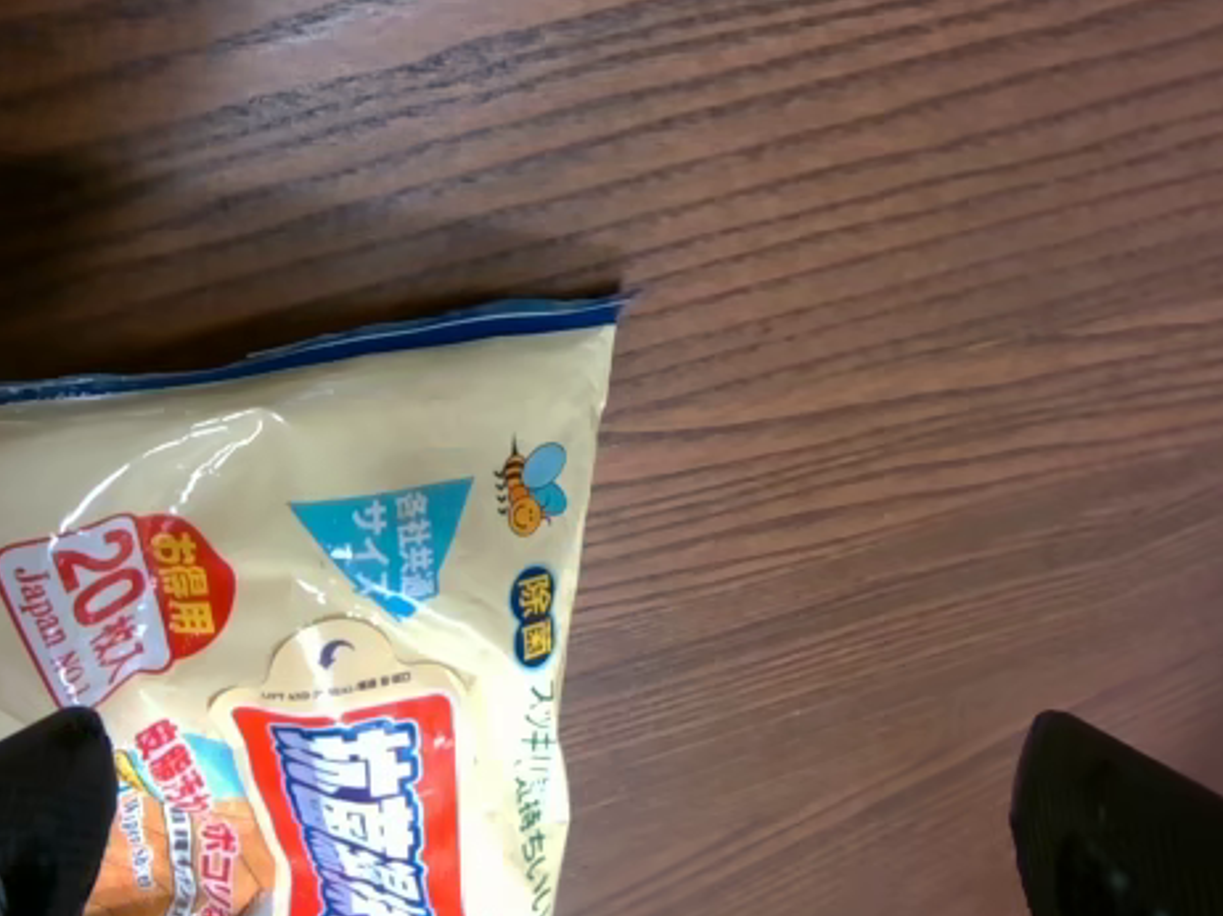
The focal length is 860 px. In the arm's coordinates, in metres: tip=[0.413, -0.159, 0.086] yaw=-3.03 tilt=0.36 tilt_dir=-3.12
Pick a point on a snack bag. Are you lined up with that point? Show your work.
Snack bag: at (242, 554)
Going straight down, the gripper lands at: (413, 487)
Gap right in the picture: about -0.029 m
Gap up in the picture: about -0.008 m
Picture right, in the arm's axes = (cos(yaw), sin(yaw)) = (cos(-3.03), sin(-3.03)) = (-0.994, -0.111)
Picture up, in the arm's axes = (-sin(yaw), cos(yaw)) = (0.111, -0.994)
Move = gap right * picture right + gap up * picture up = -0.029 * (-0.994, -0.111) + (-0.008) * (0.111, -0.994) = (0.028, 0.011) m
New position = tip + move = (0.413, -0.159) + (0.028, 0.011) = (0.441, -0.148) m
Length of the move = sqrt(0.028^2 + 0.011^2) = 0.030 m
Lined up (within 0.02 m)? 0.030 >= 0.02, so no
